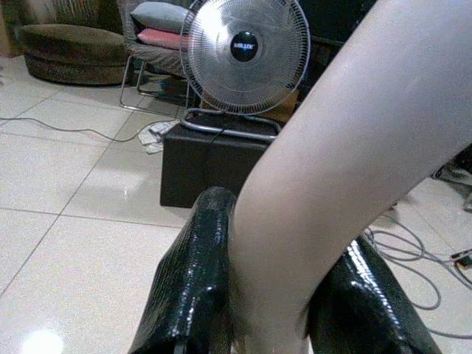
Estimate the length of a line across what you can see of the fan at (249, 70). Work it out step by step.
Actual span: about 40.5 cm
Edge pixels: (183, 70), (304, 70)
Apparent span = 304 - 183 = 121 px
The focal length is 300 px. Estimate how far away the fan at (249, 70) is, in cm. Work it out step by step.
Depth = focal length * actual span / apparent span = 300 * 40.5 / 121 = 100.4 cm
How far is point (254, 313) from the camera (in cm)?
6.3
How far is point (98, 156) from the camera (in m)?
1.300
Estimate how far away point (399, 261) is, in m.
1.096
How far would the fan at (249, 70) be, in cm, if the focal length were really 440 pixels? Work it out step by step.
Depth = focal length * actual span / apparent span = 440 * 40.5 / 121 = 147.3 cm
